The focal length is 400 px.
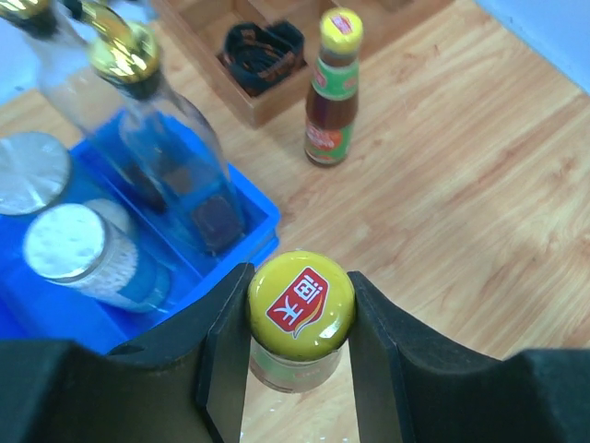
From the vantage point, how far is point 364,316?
0.102 meters

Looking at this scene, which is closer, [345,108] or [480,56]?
[345,108]

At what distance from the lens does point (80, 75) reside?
0.871 feet

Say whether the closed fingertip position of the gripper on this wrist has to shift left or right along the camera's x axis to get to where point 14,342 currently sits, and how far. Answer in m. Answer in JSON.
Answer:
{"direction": "left", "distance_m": 0.026}

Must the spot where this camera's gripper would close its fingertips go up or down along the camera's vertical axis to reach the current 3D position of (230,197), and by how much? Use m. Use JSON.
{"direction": "up", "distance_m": 0.041}

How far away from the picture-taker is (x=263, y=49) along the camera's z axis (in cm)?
47.5

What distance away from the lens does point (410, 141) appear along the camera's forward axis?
48.2 centimetres

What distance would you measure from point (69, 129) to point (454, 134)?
0.473m

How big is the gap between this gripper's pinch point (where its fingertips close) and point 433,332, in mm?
70

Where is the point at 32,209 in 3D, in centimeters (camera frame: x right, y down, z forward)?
(-18.7, -0.9, 28.5)

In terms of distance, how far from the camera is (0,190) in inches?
11.39

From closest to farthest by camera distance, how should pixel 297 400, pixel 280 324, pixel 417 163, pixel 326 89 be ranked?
pixel 280 324, pixel 326 89, pixel 297 400, pixel 417 163

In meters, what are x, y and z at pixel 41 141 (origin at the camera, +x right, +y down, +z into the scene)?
(-0.192, -0.060, 0.302)

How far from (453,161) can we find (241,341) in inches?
16.74

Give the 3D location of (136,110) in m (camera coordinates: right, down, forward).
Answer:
(-0.091, -0.064, 0.231)

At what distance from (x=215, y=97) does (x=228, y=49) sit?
72 millimetres

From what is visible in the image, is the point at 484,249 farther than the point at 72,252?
Yes

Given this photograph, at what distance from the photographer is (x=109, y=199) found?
14.74 inches

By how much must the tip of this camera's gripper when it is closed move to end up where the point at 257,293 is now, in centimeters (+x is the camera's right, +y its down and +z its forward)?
(-1.3, 0.1, -3.3)

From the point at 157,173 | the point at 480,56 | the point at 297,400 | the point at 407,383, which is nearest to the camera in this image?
the point at 407,383

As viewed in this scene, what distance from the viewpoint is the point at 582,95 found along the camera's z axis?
502 mm

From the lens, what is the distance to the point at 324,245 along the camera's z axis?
1.443 ft

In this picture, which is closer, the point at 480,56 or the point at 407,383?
the point at 407,383

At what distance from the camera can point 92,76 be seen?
0.879 ft

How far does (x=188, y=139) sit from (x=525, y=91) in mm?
454

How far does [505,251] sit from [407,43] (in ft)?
0.988

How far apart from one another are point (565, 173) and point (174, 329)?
0.522m
